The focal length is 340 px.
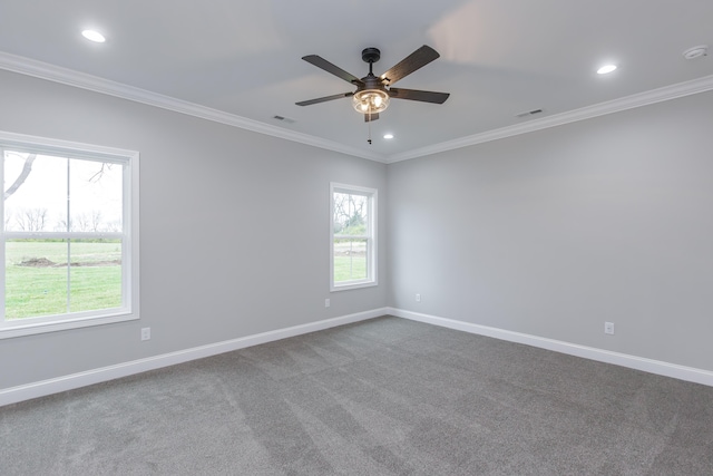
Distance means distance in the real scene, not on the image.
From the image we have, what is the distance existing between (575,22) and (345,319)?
4244mm

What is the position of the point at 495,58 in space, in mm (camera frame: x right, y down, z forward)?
(1108, -1433, 2689)

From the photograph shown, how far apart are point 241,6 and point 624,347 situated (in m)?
4.59

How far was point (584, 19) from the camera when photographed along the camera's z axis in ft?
7.26

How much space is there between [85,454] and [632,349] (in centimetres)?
473

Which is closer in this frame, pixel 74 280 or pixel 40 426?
pixel 40 426

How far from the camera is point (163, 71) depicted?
114 inches

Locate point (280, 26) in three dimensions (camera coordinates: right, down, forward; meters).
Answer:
(-0.52, -1.44, 2.29)

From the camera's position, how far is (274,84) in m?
3.11

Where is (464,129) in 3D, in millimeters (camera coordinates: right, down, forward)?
(1402, -1410, 4391)

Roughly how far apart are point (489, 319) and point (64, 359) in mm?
4633

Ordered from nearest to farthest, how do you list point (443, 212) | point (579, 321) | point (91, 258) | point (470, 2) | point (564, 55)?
point (470, 2) → point (564, 55) → point (91, 258) → point (579, 321) → point (443, 212)

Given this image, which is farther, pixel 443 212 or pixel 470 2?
pixel 443 212

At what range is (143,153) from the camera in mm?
3332

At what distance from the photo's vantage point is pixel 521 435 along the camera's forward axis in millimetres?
2270

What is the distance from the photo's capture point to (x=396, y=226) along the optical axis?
568 cm

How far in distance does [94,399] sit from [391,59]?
365 centimetres

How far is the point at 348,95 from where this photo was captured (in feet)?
8.06

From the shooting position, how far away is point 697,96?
312cm

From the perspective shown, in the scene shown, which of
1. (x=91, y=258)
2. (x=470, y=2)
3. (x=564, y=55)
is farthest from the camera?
(x=91, y=258)

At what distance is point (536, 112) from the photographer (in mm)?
3781

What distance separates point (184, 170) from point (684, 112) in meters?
4.99

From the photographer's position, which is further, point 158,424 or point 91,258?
point 91,258
